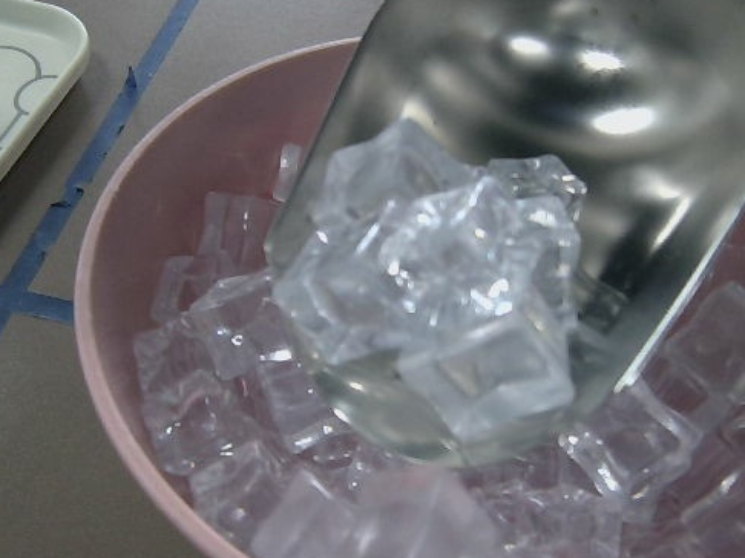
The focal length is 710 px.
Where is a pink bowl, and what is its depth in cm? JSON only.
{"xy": [221, 141], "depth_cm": 22.7}
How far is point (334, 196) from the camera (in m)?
0.15
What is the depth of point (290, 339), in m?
0.14
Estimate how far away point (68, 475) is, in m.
0.23
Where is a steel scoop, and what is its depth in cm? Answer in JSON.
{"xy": [541, 69], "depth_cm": 20.0}
